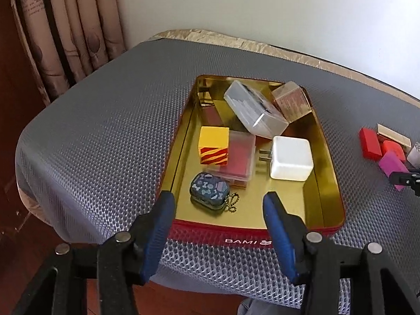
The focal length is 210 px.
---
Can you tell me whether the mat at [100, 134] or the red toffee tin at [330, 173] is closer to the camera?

the red toffee tin

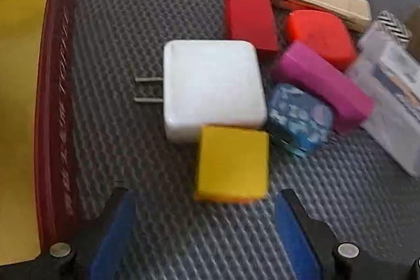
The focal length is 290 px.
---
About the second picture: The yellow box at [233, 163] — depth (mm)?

130 mm

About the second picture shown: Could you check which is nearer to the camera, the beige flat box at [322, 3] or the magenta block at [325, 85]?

the magenta block

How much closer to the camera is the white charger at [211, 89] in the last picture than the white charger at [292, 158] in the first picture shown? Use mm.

110 mm

